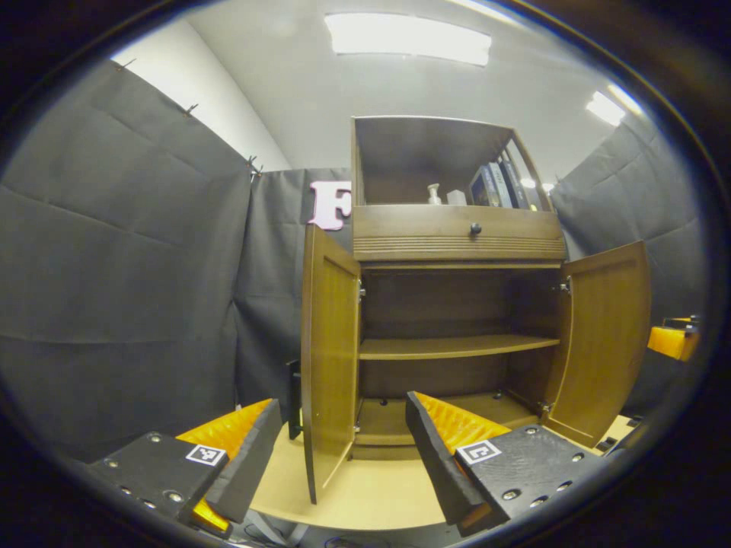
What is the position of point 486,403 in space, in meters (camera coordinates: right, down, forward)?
(0.470, 0.540, 0.714)

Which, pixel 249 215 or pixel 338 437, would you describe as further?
pixel 249 215

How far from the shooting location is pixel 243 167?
127.7 centimetres

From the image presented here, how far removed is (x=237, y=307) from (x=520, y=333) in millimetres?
1244

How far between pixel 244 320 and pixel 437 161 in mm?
1232

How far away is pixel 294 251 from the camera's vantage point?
121.0 cm

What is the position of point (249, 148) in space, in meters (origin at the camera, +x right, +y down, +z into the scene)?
(-1.164, -1.508, 2.009)

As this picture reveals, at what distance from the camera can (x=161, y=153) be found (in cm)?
65.2

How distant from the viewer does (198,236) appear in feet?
2.926

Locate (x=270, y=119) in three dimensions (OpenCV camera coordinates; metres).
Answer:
(-1.078, -2.139, 2.226)

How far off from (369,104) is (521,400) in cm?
302.6

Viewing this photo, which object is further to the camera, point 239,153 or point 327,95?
point 327,95

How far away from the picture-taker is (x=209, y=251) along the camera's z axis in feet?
3.111

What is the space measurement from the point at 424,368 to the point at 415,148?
1016 millimetres

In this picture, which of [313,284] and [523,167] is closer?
[313,284]

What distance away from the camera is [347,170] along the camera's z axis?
1.434 meters

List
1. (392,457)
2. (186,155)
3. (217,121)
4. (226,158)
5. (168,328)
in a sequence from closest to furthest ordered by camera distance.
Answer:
1. (392,457)
2. (168,328)
3. (186,155)
4. (226,158)
5. (217,121)

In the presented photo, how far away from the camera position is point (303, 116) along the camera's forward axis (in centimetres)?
223.5

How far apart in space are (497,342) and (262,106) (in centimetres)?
317.4

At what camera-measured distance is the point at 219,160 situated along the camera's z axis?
1056 mm

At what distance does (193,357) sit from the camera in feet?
2.448

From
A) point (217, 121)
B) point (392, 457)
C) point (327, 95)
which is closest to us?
point (392, 457)

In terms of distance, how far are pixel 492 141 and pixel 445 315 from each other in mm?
837
